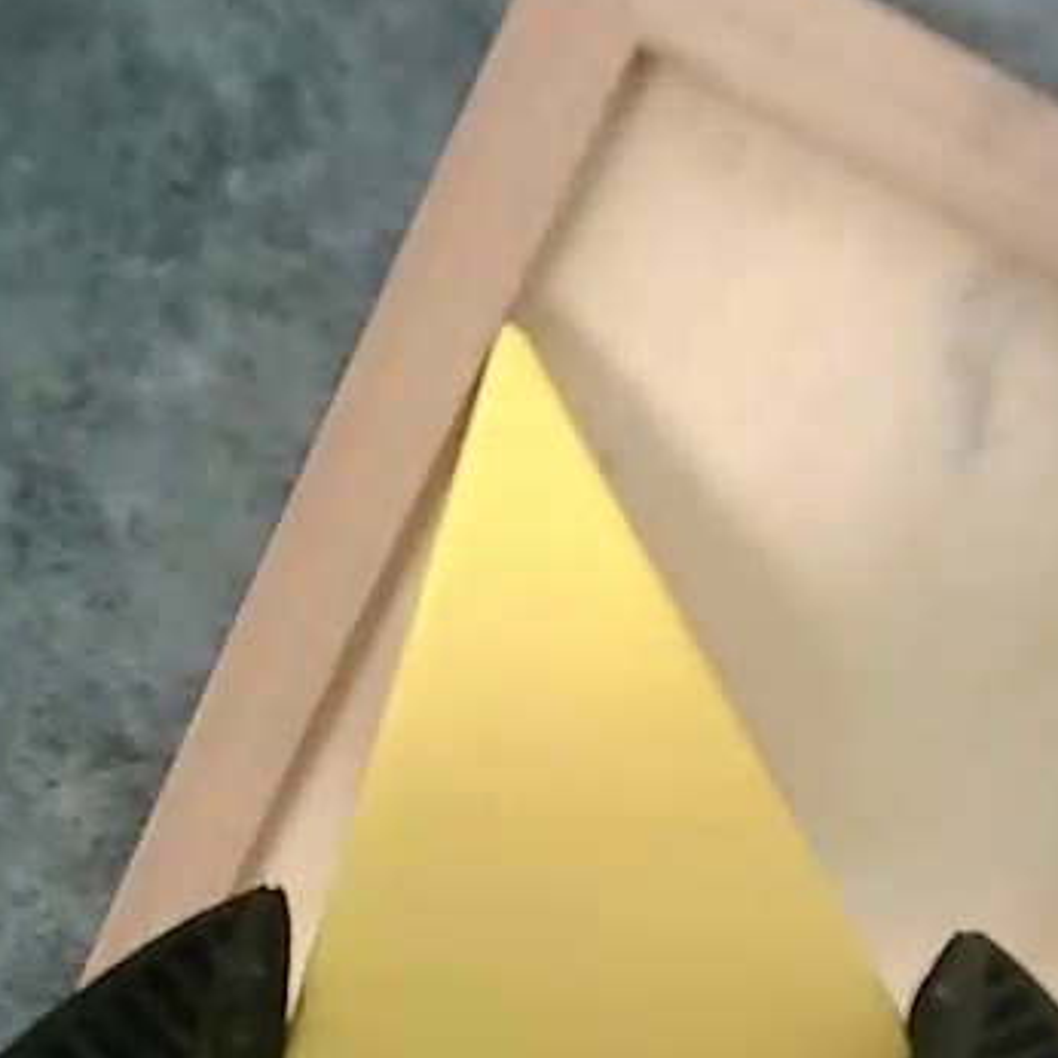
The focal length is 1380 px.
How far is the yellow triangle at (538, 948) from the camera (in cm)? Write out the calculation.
Actual size ≈ 4.6 cm
Endpoints: (335, 887), (898, 1056)
Size in pixels = sqrt((898 - 335)^2 + (1056 - 887)^2) = 588 px
Depth = focal length * actual size / size in pixels = 1380 * 4.6 / 588 = 10.8 cm
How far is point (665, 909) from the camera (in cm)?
11.0
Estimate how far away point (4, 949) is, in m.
0.15
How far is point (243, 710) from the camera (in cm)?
12.9
